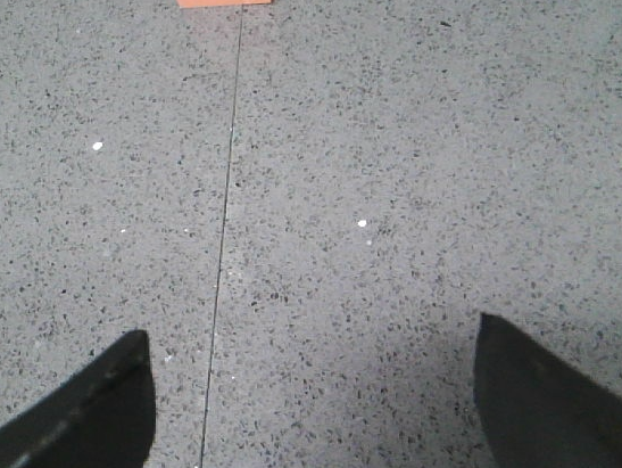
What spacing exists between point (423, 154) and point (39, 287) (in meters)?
0.214

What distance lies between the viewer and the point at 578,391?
8.5cm

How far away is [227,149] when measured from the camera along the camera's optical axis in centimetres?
31.3

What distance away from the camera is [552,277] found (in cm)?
26.4

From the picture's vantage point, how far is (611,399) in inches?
3.27

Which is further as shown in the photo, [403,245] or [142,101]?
[142,101]

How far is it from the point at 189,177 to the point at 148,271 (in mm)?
57

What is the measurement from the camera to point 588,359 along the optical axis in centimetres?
24.9

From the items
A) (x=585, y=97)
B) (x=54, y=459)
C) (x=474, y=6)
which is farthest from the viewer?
(x=474, y=6)

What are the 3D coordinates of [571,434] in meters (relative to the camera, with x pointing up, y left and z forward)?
(-0.027, -0.036, 0.079)

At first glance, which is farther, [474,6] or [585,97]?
[474,6]

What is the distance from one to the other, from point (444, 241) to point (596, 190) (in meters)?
0.078

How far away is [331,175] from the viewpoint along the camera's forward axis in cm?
29.9

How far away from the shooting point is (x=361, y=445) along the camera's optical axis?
248 millimetres

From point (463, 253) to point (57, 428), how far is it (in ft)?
0.735

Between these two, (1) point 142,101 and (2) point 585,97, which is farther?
(1) point 142,101

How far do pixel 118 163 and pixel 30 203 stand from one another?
5.4cm

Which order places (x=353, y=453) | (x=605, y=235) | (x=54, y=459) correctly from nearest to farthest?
(x=54, y=459) → (x=353, y=453) → (x=605, y=235)

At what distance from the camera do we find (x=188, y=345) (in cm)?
27.4

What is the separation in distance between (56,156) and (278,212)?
0.139 meters

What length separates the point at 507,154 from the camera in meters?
0.291

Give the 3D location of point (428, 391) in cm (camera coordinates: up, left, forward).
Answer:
(-6.9, -5.2, 25.3)

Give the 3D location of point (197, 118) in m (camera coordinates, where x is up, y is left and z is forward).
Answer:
(0.067, 0.066, 0.324)
